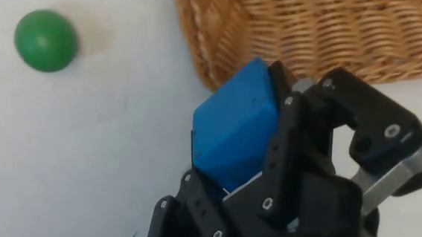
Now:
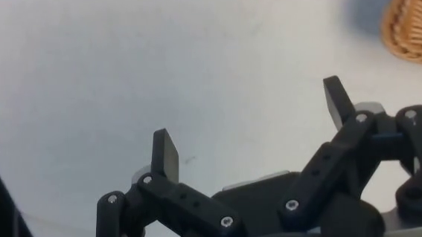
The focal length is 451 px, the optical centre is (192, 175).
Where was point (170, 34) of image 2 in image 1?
[52, 130]
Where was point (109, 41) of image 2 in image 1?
[6, 151]
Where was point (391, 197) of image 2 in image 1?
hidden
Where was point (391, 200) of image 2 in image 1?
hidden
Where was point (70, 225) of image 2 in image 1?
out of view
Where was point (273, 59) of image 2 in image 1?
[154, 126]
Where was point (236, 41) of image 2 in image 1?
[111, 120]
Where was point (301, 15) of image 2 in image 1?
[155, 80]
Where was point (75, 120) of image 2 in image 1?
[17, 224]
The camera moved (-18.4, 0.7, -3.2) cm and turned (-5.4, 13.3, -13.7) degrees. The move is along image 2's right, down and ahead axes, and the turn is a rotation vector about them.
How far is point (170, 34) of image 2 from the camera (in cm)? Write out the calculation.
Match in image 1: (52, 130)
Lens distortion: small
Corrected for the turn = (52, 130) rotated by (5.4, -13.3, 13.7) degrees = (-54, 30)
Disparity in x = -54 − 170 = -224 px
Pixels from centre = -54 − 192 = -246 px
Depth = (focal length × move right − pixels from centre × move ahead) / disparity = (451 × (-18.4) − (-246) × (-3.2)) / (-224) = (-8298.4 − 787.2) / (-224) = -9085.6 / (-224) = 40.6 cm
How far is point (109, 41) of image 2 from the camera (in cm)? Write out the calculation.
Match in image 1: (6, 151)
Lens distortion: small
Corrected for the turn = (6, 151) rotated by (5.4, -13.3, 13.7) degrees = (-116, 38)
Disparity in x = -116 − 109 = -225 px
Pixels from centre = -116 − 192 = -308 px
Depth = (focal length × move right − pixels from centre × move ahead) / disparity = (451 × (-18.4) − (-308) × (-3.2)) / (-225) = (-8298.4 − 985.6) / (-225) = -9284 / (-225) = 41.3 cm
